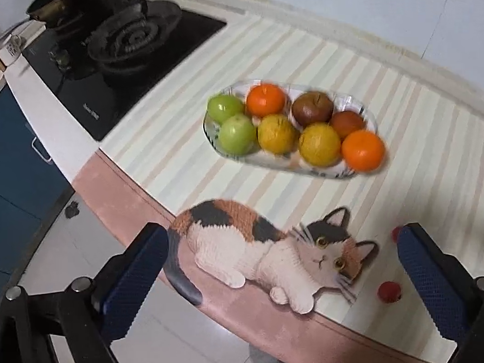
Suppose the photo fades out column by column, beginning on the left. Is the oval fruit plate at column 364, row 118 gone before the middle of the picture?
No

Swinging the camera right or left: which one points it more away from the oval fruit plate at column 364, row 118?
Left

Suppose the picture is shown in a mirror. Does the bright orange at column 363, row 151 then appear on the right?
No

